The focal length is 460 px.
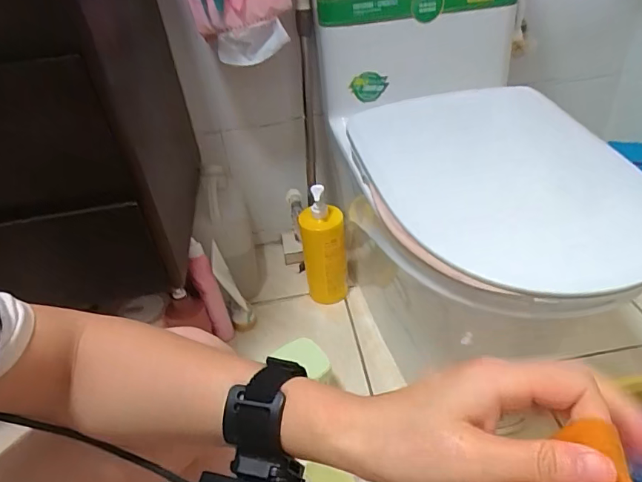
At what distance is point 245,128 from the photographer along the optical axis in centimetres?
106.5

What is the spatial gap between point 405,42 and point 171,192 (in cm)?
54.0

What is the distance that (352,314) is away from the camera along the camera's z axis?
41.37 inches

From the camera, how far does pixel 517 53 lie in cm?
103.8

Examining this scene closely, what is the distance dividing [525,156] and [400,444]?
717mm

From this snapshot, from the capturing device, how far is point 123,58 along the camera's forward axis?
0.987 metres

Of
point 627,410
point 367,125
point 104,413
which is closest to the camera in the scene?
point 627,410

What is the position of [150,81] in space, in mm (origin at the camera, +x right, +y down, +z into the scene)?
(-359, -336, 966)

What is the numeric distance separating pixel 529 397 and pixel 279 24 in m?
0.795

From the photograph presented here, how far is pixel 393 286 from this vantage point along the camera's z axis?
1.134 m

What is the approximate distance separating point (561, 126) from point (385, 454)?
738 mm

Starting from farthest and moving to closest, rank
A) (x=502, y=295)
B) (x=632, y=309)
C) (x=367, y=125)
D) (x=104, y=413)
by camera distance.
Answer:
1. (x=632, y=309)
2. (x=367, y=125)
3. (x=502, y=295)
4. (x=104, y=413)

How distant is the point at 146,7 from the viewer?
0.895 m

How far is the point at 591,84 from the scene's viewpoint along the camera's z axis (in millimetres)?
1144

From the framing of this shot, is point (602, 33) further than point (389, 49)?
Yes

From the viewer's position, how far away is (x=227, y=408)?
10.49 inches

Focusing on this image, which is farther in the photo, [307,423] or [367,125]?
[367,125]

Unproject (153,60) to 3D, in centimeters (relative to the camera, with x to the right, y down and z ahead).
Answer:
(-35.5, -38.1, 96.7)

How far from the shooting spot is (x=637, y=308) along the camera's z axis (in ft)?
3.114

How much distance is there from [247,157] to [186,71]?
24.8 cm

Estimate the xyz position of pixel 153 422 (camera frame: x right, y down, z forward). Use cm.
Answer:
(-10.4, 11.3, 28.5)

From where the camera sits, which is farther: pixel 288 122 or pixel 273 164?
pixel 273 164

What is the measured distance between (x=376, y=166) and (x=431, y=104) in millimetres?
155
